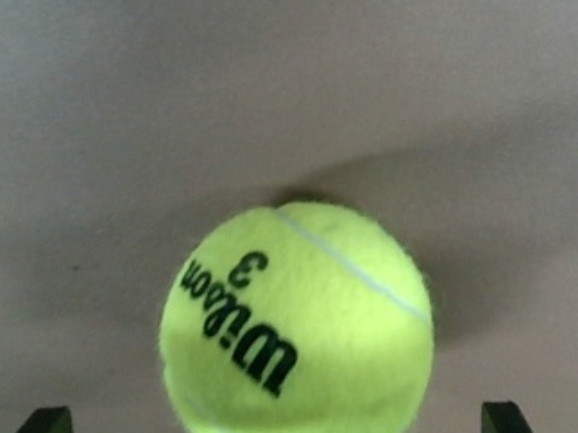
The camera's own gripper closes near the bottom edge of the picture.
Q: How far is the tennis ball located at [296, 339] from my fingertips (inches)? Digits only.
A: 1.1
